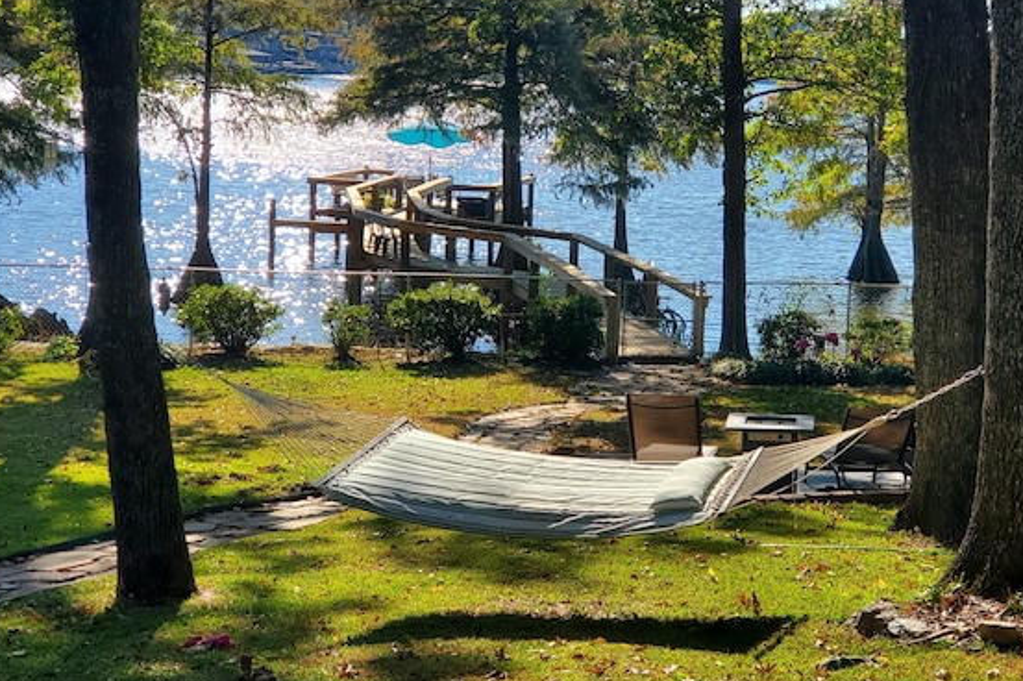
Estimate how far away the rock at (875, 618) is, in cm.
598.4
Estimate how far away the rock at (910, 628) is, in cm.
580.5
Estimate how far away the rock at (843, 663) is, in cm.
553.1
